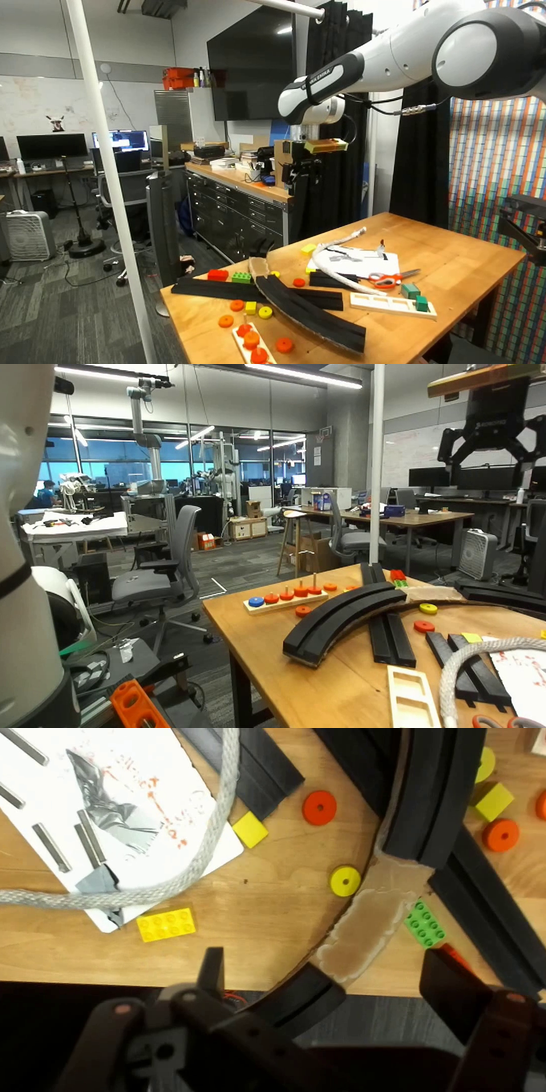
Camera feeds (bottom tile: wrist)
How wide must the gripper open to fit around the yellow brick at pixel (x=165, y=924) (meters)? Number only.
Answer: 0.033
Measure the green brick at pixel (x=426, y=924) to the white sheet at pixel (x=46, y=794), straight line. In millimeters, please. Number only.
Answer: 460
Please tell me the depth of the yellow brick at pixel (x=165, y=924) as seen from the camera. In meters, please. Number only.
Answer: 0.448
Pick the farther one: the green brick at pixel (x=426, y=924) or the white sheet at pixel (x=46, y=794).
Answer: green brick
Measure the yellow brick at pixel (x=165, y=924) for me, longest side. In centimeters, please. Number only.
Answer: 6.9
